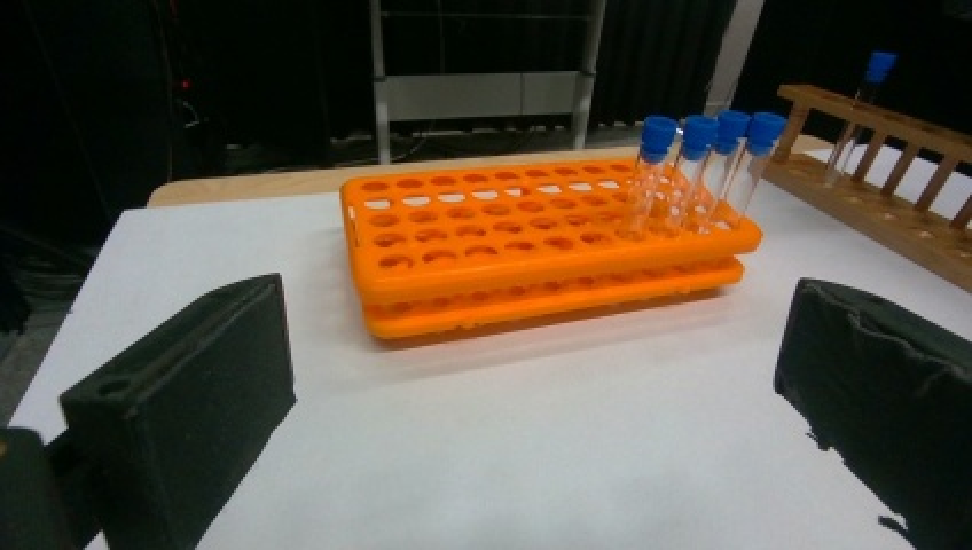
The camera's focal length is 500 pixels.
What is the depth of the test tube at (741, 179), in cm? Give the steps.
Actual span ≈ 6.3 cm
Opposite edges: (724, 218), (771, 114)
Span in pixels = √((771 − 724)² + (218 − 114)²) = 114 px
Depth = focal length × actual span / span in pixels = 500 × 6.3 / 114 = 27.6 cm
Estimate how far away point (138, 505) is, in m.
0.057
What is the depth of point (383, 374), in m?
0.256
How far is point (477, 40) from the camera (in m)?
1.970
